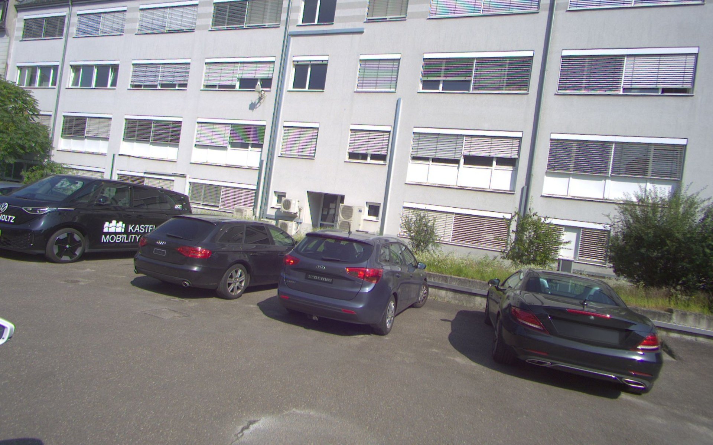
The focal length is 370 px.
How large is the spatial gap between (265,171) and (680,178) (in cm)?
1638

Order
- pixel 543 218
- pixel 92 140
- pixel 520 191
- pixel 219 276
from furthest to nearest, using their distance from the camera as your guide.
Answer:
pixel 92 140 → pixel 520 191 → pixel 543 218 → pixel 219 276

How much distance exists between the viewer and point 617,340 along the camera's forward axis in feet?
13.6

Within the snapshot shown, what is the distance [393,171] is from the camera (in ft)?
51.3

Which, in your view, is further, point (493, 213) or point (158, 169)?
point (158, 169)

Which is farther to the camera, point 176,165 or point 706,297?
point 176,165

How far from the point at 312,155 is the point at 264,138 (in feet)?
8.74

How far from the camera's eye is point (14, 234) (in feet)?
23.6

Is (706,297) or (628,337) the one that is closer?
(628,337)

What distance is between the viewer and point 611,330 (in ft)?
13.8

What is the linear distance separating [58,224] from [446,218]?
1225 cm

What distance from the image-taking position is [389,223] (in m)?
15.6

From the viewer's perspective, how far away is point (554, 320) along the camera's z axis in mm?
4312

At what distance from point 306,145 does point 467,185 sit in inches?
295

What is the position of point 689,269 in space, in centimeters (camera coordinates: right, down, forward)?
(772, 83, 856)

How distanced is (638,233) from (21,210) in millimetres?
13950

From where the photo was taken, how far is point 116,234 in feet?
28.5

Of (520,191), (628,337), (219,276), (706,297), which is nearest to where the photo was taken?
(628,337)

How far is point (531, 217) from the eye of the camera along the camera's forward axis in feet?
37.9

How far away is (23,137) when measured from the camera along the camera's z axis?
63.2 ft

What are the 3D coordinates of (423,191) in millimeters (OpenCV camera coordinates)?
(2712, -1625, 15197)

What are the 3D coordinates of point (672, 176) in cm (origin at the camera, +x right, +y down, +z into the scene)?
(1078, -186, 1257)

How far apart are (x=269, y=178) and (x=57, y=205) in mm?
10519
